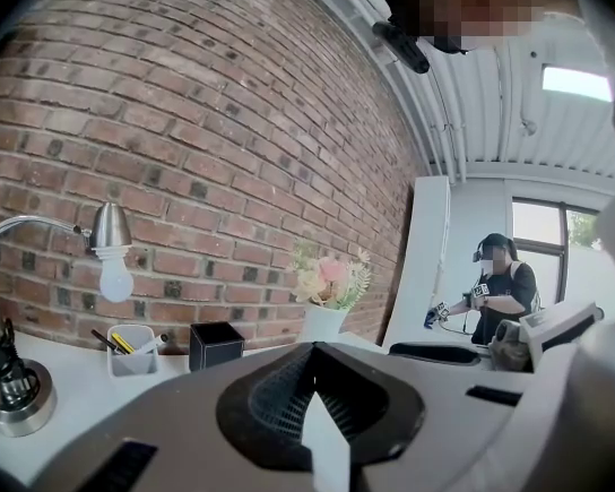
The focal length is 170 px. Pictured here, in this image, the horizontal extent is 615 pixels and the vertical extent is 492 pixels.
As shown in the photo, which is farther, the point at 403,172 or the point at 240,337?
the point at 403,172

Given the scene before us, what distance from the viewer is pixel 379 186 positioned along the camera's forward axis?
911 mm

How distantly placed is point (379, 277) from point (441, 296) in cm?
151.9

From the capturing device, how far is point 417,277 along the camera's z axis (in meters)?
1.07

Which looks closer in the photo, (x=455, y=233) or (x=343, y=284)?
(x=343, y=284)

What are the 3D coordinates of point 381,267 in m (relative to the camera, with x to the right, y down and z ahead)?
(0.475, 0.136, 1.039)

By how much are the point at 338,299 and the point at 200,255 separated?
32.8 centimetres

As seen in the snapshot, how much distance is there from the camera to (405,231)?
1289mm

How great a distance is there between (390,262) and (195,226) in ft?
3.82

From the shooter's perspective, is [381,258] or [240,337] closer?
[240,337]

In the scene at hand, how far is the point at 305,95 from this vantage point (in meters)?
0.51

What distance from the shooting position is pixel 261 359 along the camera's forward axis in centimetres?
8.5

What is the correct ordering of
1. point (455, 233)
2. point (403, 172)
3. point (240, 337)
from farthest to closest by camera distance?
1. point (455, 233)
2. point (403, 172)
3. point (240, 337)

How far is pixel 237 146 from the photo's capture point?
1.295 feet

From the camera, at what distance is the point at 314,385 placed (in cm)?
9.5

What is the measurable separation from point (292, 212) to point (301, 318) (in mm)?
387

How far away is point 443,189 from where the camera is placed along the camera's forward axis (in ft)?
3.46

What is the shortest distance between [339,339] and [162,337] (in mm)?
644

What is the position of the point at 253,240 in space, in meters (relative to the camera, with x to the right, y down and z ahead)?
(-0.147, -0.016, 0.458)

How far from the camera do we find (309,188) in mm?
570

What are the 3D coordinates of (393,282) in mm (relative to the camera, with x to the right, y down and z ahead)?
(676, 279, 1234)

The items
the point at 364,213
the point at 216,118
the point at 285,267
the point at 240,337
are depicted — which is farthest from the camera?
the point at 364,213

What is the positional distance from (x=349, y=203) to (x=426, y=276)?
81.1cm
